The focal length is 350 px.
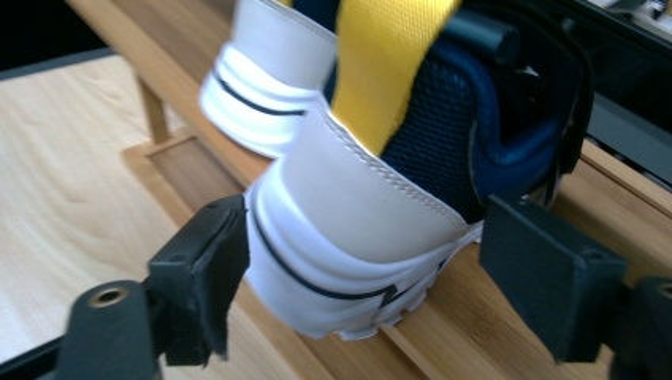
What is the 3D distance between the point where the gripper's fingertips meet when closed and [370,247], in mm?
16

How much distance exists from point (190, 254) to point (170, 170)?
1.179ft

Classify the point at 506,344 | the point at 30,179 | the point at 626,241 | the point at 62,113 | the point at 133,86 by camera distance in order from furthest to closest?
the point at 133,86 → the point at 62,113 → the point at 30,179 → the point at 626,241 → the point at 506,344

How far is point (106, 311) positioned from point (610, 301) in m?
0.091

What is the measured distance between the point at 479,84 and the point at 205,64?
18.4 centimetres

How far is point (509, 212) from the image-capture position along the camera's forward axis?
83 millimetres

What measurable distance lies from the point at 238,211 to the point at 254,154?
96 millimetres

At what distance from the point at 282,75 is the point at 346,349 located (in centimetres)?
25.4

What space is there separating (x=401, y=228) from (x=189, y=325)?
70 mm

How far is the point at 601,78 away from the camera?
138.4cm

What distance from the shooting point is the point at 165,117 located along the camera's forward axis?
1.259 ft

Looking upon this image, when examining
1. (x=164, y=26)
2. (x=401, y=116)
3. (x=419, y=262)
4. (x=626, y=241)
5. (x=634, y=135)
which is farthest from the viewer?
(x=634, y=135)

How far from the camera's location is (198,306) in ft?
0.217

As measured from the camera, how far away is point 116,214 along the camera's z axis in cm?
34.6

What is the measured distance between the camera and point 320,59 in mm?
157

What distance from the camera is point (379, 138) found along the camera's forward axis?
4.14 inches

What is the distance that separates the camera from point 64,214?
33.5 cm

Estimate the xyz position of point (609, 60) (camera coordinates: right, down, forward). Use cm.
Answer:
(106.6, -50.2, 133.0)

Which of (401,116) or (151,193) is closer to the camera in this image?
(401,116)

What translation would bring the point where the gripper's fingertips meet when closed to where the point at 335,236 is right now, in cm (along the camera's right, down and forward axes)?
(-0.9, 1.0, 0.9)

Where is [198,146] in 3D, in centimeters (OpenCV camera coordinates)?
(-16.5, -5.2, 41.7)

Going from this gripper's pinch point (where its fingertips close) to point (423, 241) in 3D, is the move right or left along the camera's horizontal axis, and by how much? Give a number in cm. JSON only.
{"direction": "right", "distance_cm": 2.1}

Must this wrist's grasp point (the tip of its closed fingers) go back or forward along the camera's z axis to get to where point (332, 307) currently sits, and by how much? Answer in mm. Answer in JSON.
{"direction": "forward", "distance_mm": 25}

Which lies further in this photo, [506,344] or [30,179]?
[30,179]

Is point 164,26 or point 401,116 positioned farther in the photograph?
point 164,26

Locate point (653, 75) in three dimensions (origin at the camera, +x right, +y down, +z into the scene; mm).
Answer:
(1193, -430, 1285)

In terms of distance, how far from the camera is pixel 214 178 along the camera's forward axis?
39.4 centimetres
